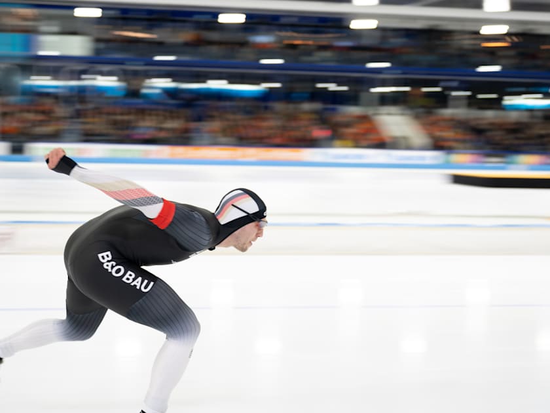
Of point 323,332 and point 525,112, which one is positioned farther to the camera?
point 525,112

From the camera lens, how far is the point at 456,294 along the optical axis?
4.32 metres

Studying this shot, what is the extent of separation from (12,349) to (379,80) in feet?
66.2

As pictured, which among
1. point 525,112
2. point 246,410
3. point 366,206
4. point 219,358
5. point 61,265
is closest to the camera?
point 246,410

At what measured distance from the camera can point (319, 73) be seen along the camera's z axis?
21.0 meters

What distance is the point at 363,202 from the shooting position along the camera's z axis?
358 inches

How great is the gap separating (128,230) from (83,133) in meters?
15.5

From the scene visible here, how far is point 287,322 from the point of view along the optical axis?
11.5ft

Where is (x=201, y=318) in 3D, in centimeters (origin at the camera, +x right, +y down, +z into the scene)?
(-38, 58, 354)

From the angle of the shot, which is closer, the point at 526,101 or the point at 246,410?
the point at 246,410

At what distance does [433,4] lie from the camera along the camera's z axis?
19601 millimetres

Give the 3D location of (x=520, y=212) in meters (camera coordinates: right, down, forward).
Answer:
(3.10, 0.07, 8.64)

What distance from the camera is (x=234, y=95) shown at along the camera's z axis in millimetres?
20237

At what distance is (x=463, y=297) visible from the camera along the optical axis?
4.24 m

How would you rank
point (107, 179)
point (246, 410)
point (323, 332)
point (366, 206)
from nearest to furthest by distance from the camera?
point (107, 179)
point (246, 410)
point (323, 332)
point (366, 206)

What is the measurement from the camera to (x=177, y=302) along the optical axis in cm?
205

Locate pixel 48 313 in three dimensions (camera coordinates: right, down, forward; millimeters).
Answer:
(-1209, 568, 3625)

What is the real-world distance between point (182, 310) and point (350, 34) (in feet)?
66.0

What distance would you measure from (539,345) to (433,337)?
0.48m

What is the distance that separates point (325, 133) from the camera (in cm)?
1933

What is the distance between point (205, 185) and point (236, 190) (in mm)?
8983

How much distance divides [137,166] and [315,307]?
1200cm

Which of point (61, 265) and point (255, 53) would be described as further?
point (255, 53)
